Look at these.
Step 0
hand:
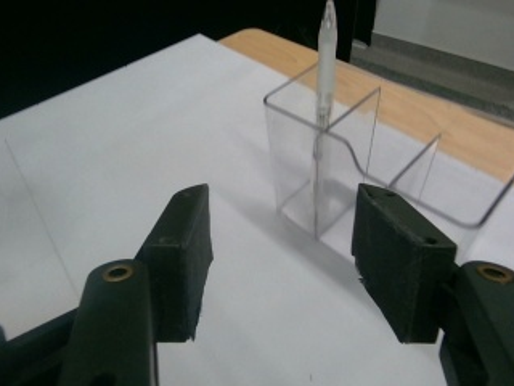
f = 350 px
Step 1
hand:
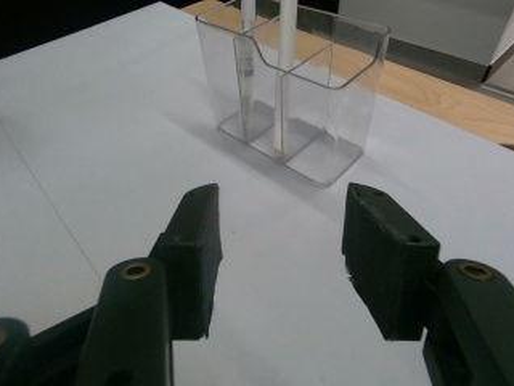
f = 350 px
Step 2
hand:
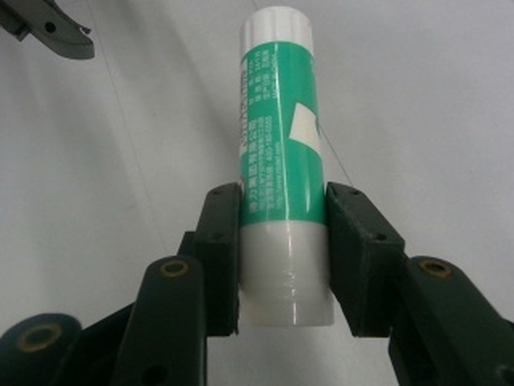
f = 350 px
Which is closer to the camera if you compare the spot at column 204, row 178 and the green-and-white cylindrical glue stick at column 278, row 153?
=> The green-and-white cylindrical glue stick at column 278, row 153
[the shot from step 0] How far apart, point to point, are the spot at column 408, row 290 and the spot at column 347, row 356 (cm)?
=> 14.4 cm
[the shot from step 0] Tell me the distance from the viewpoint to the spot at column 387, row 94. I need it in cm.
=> 21.0 cm
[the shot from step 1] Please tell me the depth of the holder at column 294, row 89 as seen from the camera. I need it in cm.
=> 22.3 cm
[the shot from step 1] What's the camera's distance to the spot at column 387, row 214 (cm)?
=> 8.3 cm
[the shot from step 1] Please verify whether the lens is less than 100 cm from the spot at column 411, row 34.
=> Nope
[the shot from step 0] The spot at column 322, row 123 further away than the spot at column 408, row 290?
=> Yep
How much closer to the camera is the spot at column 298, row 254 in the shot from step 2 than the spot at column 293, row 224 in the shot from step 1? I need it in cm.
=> 16.6 cm
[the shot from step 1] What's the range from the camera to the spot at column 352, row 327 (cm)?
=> 19.6 cm
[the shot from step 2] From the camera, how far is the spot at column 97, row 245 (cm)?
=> 16.3 cm
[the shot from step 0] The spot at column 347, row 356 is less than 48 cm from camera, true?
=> Yep
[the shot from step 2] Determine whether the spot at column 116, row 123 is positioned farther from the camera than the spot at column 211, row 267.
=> Yep
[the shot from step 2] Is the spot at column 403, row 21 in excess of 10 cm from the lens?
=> Yep
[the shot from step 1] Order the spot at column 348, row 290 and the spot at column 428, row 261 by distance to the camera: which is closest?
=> The spot at column 428, row 261
